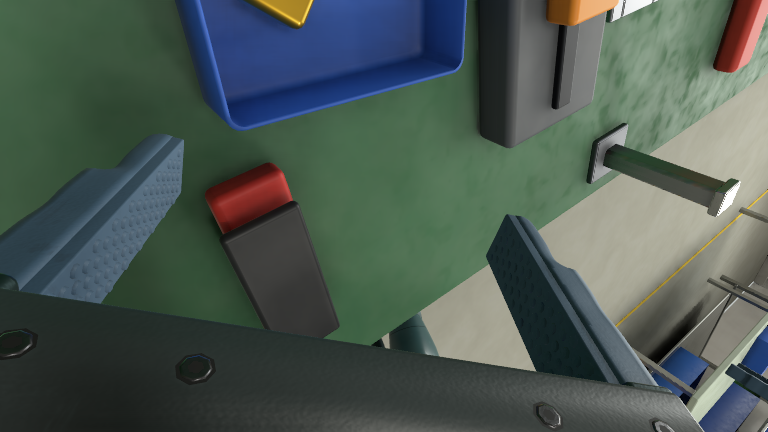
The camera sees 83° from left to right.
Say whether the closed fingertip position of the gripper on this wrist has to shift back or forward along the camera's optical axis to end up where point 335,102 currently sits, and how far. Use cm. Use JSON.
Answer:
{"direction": "forward", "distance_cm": 12.6}

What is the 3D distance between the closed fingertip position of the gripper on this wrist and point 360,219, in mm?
254

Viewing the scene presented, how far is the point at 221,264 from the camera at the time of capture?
342 millimetres

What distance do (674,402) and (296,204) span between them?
25.4 cm

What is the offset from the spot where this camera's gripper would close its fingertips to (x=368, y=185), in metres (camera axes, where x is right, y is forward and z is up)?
(-0.002, 0.241, 0.023)

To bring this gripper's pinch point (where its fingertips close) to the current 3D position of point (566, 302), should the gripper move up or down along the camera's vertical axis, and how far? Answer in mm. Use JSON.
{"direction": "down", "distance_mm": 28}

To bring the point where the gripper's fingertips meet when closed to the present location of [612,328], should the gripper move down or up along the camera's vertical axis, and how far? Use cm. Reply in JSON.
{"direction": "down", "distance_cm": 3.4}

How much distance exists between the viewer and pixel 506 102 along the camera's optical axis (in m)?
0.391

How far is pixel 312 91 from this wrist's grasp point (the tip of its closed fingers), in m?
0.169

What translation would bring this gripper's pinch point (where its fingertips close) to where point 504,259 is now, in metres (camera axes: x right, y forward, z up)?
(0.054, 0.000, -0.020)

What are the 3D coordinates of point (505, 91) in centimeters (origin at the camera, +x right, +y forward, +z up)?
(10.7, 38.5, 11.0)

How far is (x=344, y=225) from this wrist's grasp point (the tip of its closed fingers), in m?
0.247

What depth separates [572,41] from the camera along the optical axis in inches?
15.06

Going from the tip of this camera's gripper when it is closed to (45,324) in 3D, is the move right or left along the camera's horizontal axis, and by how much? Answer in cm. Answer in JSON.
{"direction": "left", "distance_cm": 3.1}

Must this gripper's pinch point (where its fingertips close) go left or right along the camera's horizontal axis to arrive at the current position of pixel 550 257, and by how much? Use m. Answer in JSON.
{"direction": "right", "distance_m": 0.064}

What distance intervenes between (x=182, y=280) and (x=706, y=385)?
4227mm

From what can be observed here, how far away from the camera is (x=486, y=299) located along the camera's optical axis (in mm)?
2409

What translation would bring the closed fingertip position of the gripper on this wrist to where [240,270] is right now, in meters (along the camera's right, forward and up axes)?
(-0.086, 0.144, -0.042)

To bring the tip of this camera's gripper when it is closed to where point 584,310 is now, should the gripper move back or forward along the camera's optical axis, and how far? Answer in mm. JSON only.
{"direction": "back", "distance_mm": 36}

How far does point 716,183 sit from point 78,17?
2.048 feet
